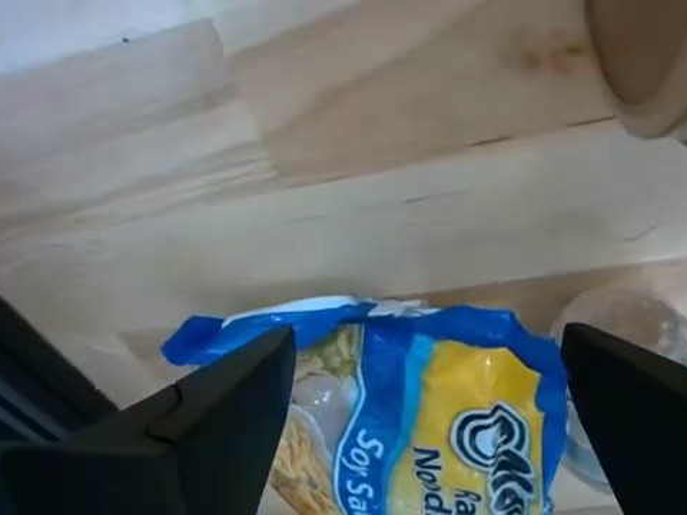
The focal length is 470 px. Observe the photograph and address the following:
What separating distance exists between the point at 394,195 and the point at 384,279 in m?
0.030

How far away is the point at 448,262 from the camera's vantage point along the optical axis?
0.428 ft

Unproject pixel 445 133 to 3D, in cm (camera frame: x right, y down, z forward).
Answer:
(2.4, -2.9, 10.6)

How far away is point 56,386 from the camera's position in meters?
0.180

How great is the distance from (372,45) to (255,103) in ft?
0.099

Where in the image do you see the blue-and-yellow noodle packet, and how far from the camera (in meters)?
(412,417), 0.120 meters

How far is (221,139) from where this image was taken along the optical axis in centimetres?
11.6

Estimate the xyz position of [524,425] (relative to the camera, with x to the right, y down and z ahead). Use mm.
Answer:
(46, 43, 112)

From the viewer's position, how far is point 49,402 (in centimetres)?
18.0

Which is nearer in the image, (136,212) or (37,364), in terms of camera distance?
(136,212)

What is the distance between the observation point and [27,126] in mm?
121

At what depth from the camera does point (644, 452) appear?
0.238 feet

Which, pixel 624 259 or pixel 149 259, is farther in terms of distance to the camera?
pixel 149 259

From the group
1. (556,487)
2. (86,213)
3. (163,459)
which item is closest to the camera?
(163,459)

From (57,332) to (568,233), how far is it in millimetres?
176

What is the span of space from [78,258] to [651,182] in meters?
0.163

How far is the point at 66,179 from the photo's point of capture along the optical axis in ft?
0.428

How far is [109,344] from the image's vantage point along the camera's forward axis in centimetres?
17.6
